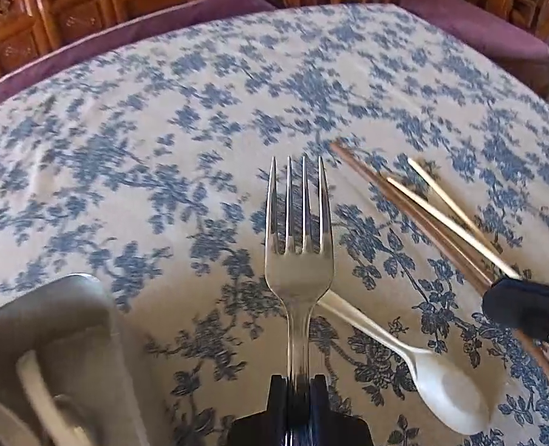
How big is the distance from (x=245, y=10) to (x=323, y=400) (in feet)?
3.40

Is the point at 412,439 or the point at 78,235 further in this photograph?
the point at 78,235

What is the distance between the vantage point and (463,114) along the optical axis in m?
0.36

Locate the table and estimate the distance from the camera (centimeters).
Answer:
(68, 197), 29.5 centimeters

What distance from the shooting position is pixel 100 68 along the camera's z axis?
1.586 feet

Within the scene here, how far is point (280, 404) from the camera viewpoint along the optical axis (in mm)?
97

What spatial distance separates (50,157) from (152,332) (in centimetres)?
25.3

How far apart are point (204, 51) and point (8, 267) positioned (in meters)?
0.36

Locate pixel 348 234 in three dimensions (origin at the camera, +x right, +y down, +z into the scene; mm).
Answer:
(51, 8, 256)

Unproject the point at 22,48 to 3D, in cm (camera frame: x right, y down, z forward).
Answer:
(-79.2, -59.7, 89.4)

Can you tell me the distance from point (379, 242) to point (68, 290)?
19.9 cm

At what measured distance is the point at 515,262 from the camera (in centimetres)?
23.7

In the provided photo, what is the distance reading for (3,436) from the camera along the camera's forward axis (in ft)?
0.50

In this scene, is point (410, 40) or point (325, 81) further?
point (410, 40)

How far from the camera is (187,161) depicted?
1.024 feet

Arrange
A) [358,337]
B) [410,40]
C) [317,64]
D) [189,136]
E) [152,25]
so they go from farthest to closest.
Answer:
[152,25] > [410,40] > [317,64] > [189,136] > [358,337]

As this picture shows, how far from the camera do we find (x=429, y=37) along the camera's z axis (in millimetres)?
520

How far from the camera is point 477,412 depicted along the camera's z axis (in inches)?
6.40
